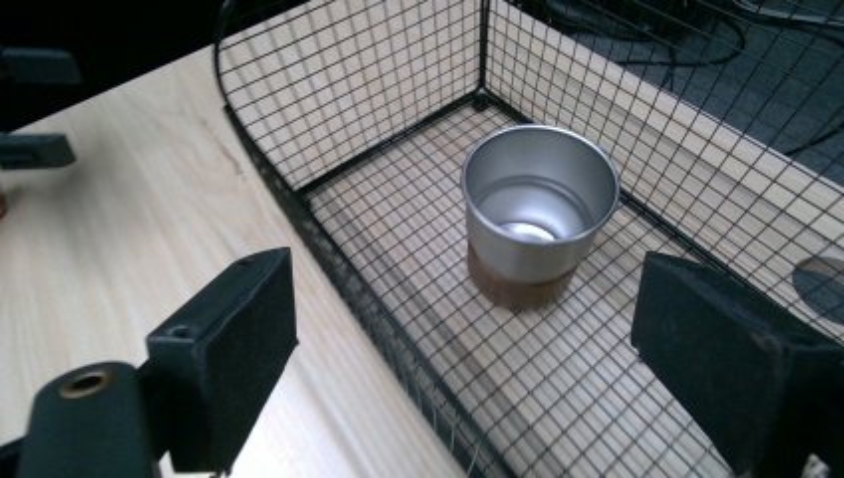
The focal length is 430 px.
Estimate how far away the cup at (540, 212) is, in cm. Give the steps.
Physical size ≈ 10.5 cm
Opposite edges: (540, 126), (540, 303)
Apparent size = 303 − 126 = 177 px
Distance = focal length × physical size / apparent size = 430 × 10.5 / 177 = 25.5 cm
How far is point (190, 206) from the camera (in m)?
0.348
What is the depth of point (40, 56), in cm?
32.6
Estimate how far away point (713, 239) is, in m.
0.293
